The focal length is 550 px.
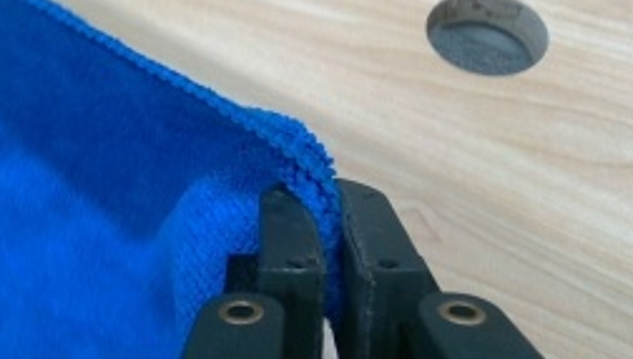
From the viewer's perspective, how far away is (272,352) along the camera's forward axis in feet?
0.203

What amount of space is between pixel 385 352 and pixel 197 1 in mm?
210

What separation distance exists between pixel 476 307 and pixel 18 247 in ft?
0.524

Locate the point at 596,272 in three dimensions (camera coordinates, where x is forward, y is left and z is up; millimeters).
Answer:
(183, -90, -30)

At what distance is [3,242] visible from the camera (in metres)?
0.177

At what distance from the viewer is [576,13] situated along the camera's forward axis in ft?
0.802

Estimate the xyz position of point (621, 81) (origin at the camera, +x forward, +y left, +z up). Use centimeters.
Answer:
(22.5, -11.9, 3.8)

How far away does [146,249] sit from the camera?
0.566ft

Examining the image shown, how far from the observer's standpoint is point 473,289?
17.9 centimetres

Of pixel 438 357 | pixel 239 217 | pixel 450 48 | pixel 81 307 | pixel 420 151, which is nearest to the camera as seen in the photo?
pixel 438 357

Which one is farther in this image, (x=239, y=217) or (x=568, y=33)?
(x=568, y=33)

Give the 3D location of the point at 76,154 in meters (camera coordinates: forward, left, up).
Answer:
(0.180, 0.082, 0.009)

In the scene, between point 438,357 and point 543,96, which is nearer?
point 438,357

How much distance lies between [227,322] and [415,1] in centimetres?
21.2

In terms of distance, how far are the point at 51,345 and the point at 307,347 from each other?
0.119m

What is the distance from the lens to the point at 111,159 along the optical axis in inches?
6.78

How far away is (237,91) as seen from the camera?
8.65 inches

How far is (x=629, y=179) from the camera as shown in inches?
7.93

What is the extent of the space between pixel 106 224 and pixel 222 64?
0.087 m

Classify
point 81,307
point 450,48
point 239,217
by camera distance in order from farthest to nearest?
point 450,48
point 81,307
point 239,217

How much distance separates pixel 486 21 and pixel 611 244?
0.109 meters

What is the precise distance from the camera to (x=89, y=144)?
0.175 m

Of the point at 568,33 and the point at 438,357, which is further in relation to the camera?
the point at 568,33
